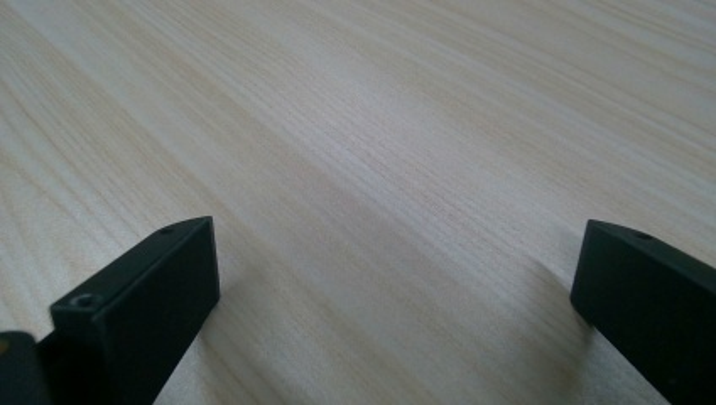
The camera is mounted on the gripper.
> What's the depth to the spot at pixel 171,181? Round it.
11 cm
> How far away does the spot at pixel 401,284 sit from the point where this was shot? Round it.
10 cm
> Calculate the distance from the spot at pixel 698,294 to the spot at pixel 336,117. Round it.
10 cm
